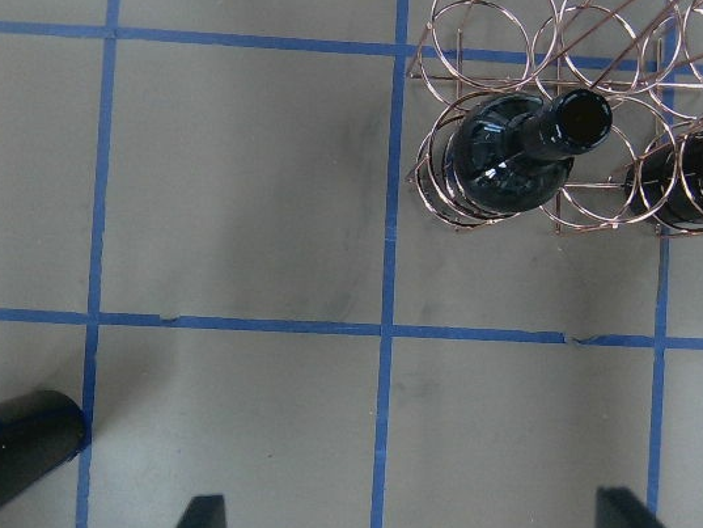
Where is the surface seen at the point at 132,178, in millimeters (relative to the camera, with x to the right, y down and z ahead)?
(-181, -70, 508)

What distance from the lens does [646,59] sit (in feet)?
1.715

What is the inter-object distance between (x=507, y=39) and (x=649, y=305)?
0.853ft

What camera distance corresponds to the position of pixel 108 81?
509 millimetres

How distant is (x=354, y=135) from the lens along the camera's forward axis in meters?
0.514

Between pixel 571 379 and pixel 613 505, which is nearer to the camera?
pixel 613 505

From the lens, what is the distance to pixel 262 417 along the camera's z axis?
50.6 centimetres

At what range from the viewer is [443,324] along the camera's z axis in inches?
20.14

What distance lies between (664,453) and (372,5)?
1.506ft

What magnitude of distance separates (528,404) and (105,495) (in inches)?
14.25

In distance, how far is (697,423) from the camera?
1.689 feet

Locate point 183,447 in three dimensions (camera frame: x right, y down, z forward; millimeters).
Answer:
(-139, 152, 503)

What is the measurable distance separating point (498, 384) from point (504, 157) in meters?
0.244

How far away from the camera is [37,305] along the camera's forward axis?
503 mm

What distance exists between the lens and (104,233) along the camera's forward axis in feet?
1.661

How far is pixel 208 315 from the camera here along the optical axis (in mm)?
507

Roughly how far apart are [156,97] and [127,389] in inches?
9.59

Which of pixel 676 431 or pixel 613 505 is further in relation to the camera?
pixel 676 431

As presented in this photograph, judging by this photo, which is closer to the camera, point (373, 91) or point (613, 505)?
point (613, 505)

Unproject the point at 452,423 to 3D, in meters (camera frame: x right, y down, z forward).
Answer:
(0.086, 0.136, 0.509)

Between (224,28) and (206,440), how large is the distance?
345 mm
